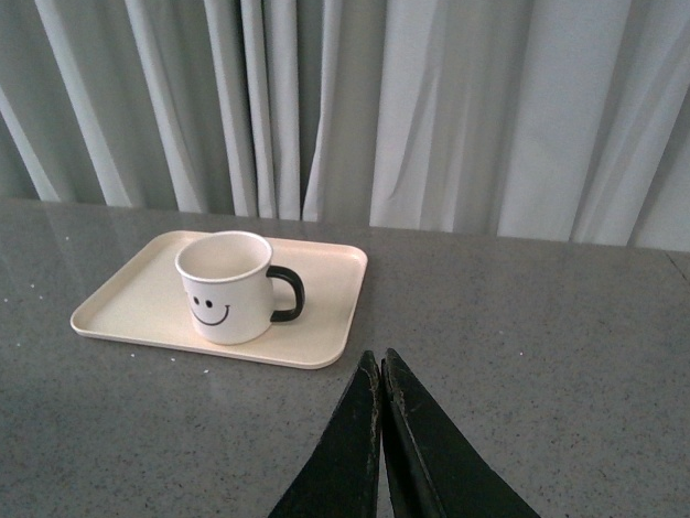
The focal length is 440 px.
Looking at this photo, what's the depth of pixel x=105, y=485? about 327 mm
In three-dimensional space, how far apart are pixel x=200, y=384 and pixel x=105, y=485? about 110 mm
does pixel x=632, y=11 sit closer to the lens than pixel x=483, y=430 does no
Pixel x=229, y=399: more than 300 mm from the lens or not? yes
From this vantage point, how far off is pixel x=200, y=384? about 413 mm
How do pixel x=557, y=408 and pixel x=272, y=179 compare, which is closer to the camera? pixel x=557, y=408
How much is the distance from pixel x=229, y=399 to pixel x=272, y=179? about 371 mm
